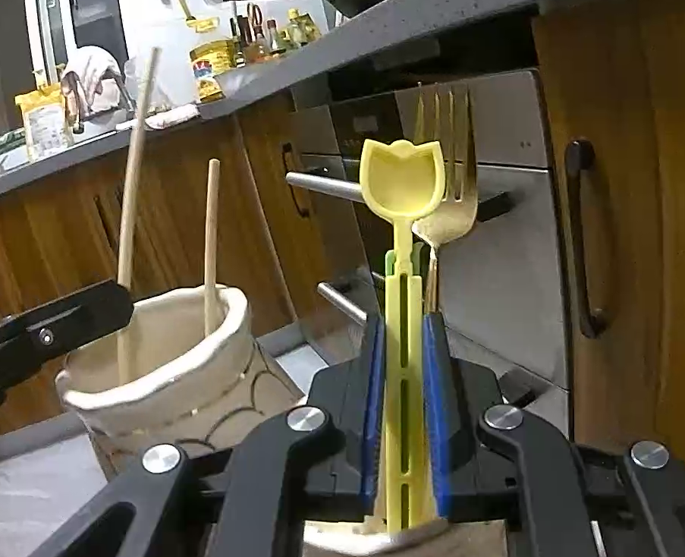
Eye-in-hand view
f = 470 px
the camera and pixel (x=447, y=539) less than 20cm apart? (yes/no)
yes
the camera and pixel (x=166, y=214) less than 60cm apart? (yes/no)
no
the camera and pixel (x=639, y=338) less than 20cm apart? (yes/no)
no
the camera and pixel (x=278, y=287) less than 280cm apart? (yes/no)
yes
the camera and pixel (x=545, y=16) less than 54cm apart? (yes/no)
yes
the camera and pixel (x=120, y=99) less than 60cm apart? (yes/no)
no
